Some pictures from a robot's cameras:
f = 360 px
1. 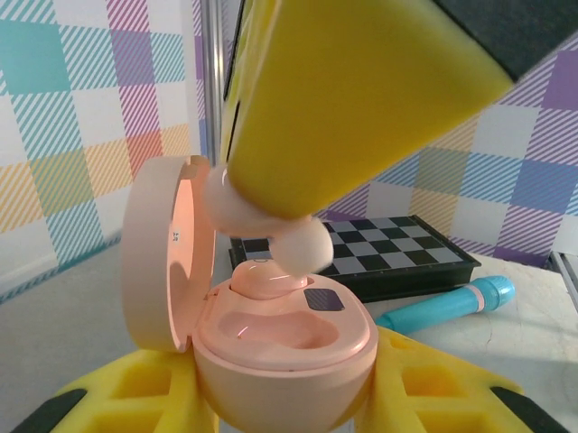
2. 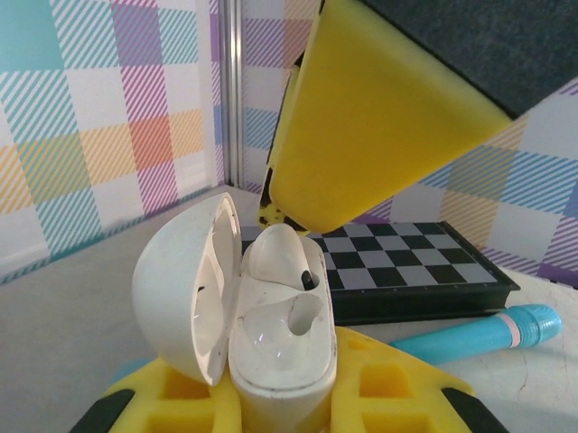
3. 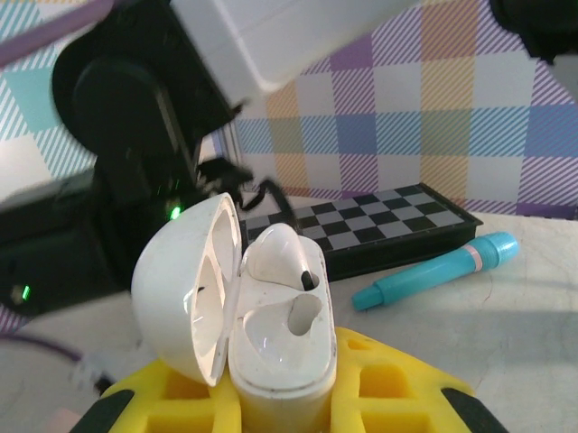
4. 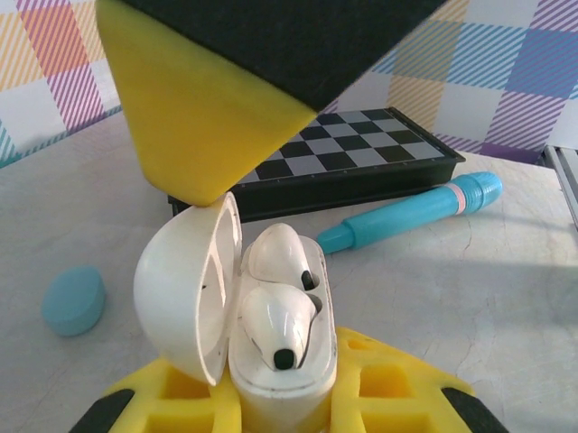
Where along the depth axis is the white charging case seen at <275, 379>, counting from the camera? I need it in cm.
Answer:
5.7
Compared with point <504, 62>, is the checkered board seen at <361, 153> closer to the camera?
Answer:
yes
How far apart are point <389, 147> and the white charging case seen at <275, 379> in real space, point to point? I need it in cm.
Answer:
44.2
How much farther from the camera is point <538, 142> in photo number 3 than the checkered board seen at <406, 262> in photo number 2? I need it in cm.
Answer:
12.3
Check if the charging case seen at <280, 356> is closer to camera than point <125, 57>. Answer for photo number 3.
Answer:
yes
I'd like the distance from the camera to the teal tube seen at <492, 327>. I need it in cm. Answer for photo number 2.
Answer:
37.7
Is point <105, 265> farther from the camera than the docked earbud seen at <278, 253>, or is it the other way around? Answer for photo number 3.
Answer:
point <105, 265>
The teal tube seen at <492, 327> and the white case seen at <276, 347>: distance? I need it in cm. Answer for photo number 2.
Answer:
39.6
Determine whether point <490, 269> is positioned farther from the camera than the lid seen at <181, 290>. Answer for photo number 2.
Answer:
yes
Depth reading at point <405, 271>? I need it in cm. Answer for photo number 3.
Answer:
45.0
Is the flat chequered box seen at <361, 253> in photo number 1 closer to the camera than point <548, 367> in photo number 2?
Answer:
no
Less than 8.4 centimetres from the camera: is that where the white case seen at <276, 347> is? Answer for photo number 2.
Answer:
yes
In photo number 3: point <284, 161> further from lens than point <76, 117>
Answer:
yes
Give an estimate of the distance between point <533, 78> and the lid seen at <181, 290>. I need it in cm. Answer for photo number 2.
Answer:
6.3
